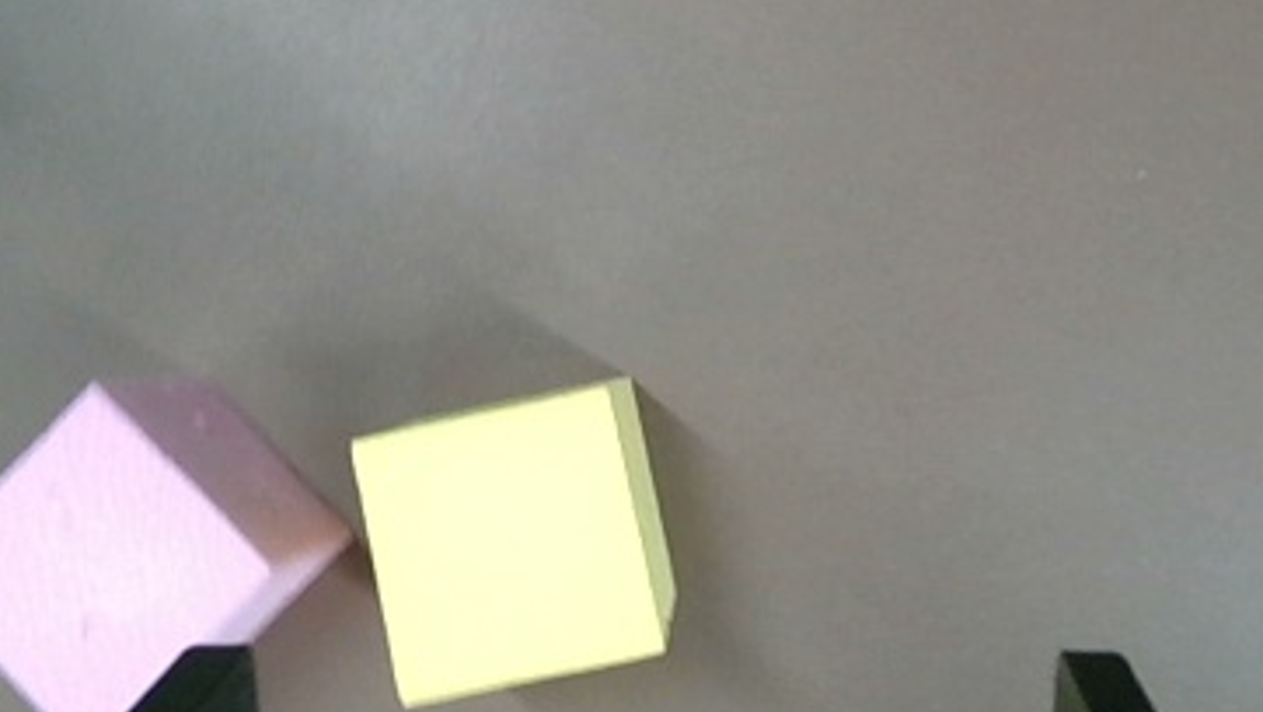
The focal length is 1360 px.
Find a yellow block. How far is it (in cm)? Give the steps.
Pixel: (514, 542)
Opposite edges: (489, 406), (546, 683)
Size in pixels = sqrt((546 - 489)^2 + (683 - 406)^2) = 283 px
True size: about 6.3 cm
Depth = focal length * true size / size in pixels = 1360 * 6.3 / 283 = 30.3 cm
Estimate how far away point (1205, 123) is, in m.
0.37
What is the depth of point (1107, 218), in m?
0.37
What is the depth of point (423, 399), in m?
0.37
